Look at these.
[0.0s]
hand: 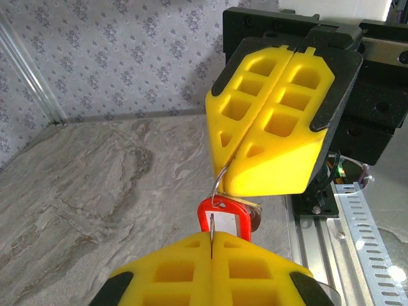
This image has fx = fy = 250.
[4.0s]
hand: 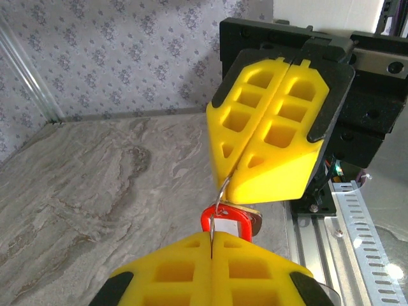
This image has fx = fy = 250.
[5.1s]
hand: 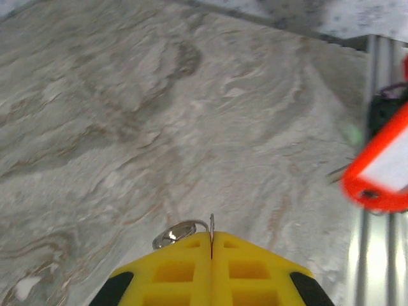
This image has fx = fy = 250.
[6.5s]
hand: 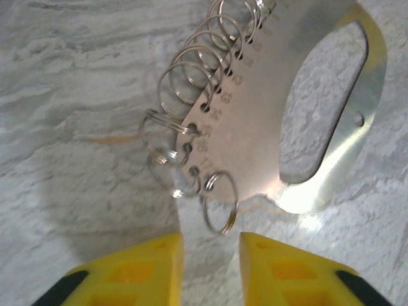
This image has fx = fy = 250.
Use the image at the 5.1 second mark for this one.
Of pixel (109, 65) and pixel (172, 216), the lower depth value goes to pixel (172, 216).
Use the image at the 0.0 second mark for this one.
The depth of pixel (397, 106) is 4.6 in.
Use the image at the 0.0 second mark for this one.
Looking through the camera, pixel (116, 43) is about 27.1 in away.
